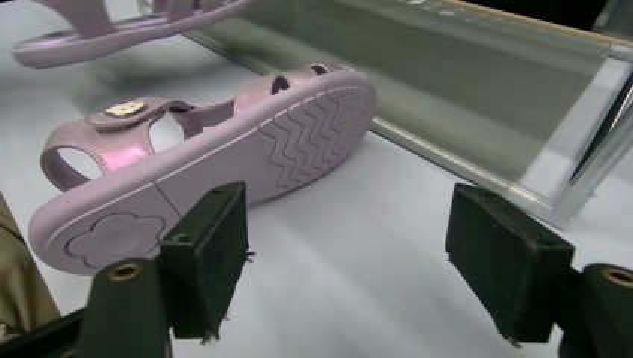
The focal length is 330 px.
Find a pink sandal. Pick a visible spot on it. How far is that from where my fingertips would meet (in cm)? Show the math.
Where the fingertips would meet: at (341, 203), depth: about 11.2 cm
Pink sandal: at (291, 127), depth: about 15.4 cm
Ahead = object depth - fingertip depth = 15.4 - 11.2 = 4.2 cm
Right of the fingertips: about -2.0 cm
Down from the fingertips: about -3.3 cm
Straight-line distance = sqrt(ahead^2 + right^2 + down^2) = sqrt(4.2^2 + (-2.0)^2 + (-3.3)^2) = 5.7 cm
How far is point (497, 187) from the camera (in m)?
0.19
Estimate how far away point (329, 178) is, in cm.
20.6
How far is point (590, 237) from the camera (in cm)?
17.2
